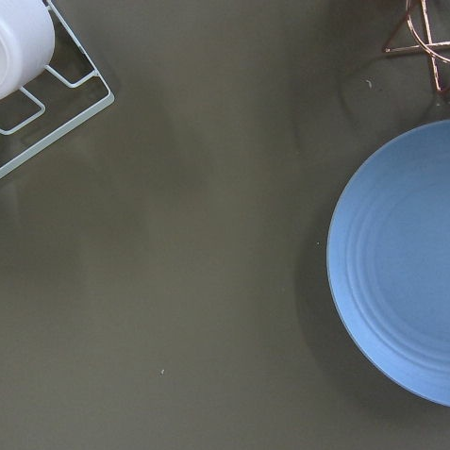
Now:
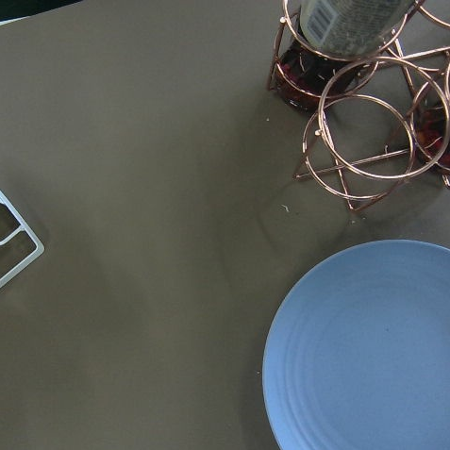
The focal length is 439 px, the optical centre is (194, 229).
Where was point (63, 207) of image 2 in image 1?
[137, 58]
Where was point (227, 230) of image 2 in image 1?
[305, 99]
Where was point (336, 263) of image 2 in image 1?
[417, 139]
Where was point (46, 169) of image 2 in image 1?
[123, 18]
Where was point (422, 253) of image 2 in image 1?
out of view
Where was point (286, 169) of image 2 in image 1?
[375, 42]
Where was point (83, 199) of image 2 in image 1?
[159, 52]
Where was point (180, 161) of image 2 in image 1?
[264, 23]
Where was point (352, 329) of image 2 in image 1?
[421, 212]
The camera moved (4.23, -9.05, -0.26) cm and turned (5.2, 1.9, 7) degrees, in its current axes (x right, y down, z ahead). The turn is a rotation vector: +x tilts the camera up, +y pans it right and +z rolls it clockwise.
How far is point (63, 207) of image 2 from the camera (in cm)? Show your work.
Same point in image 1: (137, 58)
Lens distortion: small
Corrected for the turn = (137, 58) rotated by (-5.2, -1.9, -7) degrees = (106, 110)
Shift in y = 110 - 207 = -97 px
Pixels from centre = 110 - 229 = -119 px
Depth = (focal length * move down - pixels from centre * move ahead) / shift = (439 * (-9.05) - (-119) * (-0.26)) / (-97) = (-3972.95 - 30.94) / (-97) = -4003.89 / (-97) = 41.3 cm
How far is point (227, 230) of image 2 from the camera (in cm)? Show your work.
Same point in image 1: (305, 99)
Lens distortion: small
Corrected for the turn = (305, 99) rotated by (-5.2, -1.9, -7) degrees = (274, 131)
Shift in y = 131 - 230 = -99 px
Pixels from centre = 131 - 229 = -98 px
Depth = (focal length * move down - pixels from centre * move ahead) / shift = (439 * (-9.05) - (-98) * (-0.26)) / (-99) = (-3972.95 - 25.48) / (-99) = -3998.43 / (-99) = 40.4 cm
